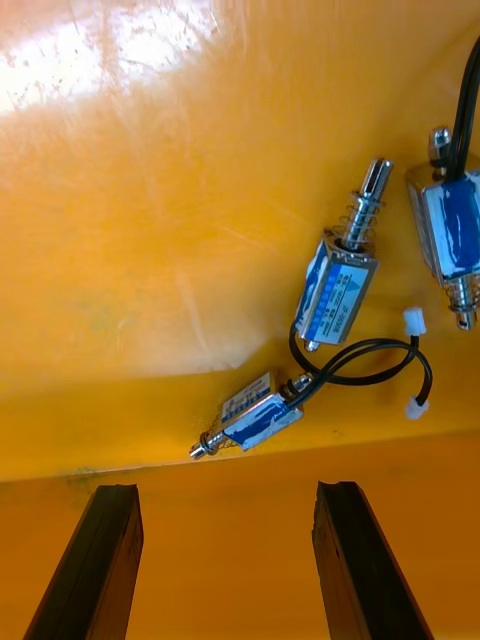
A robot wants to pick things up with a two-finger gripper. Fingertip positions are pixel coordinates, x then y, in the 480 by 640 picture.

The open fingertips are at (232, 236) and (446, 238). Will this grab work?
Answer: No

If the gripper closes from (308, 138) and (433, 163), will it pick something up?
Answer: No

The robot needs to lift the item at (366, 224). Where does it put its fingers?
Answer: [[289, 244], [383, 277]]

